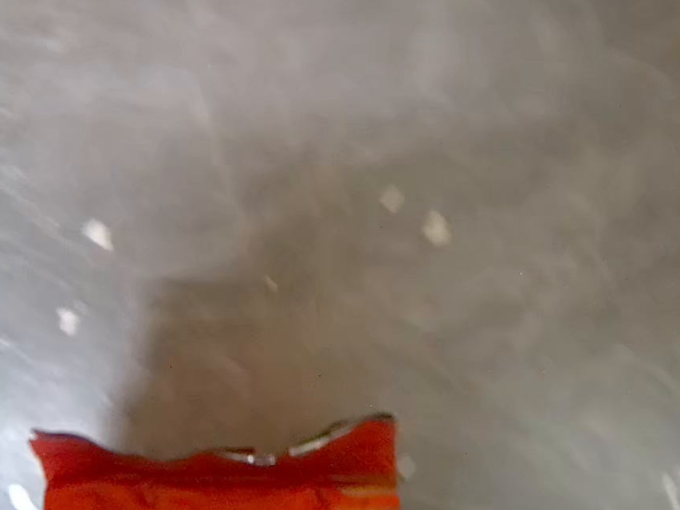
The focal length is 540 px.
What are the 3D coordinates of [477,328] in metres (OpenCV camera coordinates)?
(0.024, 0.013, 0.114)

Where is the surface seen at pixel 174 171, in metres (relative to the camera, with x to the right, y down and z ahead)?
(-0.033, -0.015, 0.101)

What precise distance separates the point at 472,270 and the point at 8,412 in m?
0.10

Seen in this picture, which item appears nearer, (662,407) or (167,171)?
(167,171)

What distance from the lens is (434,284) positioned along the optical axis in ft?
0.37

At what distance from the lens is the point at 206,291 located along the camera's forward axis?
10.5 cm

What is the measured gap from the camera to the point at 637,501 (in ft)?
0.41

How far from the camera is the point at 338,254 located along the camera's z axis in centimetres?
10.8

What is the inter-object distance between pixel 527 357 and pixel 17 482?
0.11 metres

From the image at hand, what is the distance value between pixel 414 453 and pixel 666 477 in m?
0.05

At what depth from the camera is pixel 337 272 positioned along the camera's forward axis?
109 millimetres

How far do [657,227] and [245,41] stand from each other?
8.2cm

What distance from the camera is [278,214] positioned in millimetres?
105

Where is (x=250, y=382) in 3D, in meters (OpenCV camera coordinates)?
(-0.019, 0.024, 0.109)

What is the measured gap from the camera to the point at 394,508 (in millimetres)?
85

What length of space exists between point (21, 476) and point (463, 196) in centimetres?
10.5

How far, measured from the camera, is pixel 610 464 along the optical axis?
0.12 meters

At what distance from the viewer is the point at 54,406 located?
0.10m

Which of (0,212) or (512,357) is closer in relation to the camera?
(0,212)

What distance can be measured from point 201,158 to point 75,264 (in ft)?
0.11
